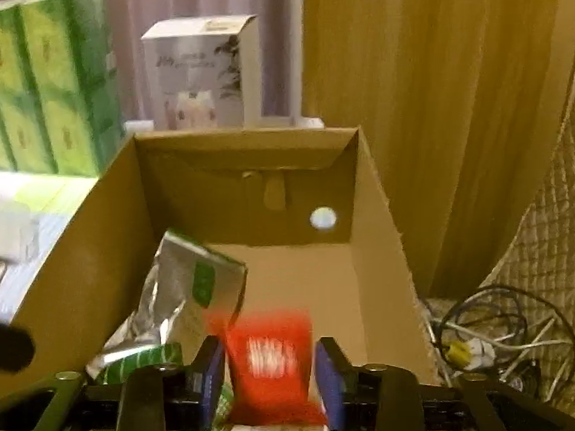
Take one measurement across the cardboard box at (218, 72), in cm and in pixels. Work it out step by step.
Actual span: about 15.2 cm
Endpoints: (147, 76), (261, 70)
Apparent span = sqrt((261 - 147)^2 + (76 - 70)^2) = 114 px
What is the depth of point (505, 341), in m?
0.655
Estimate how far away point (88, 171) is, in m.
0.585
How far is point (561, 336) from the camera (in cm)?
56.3
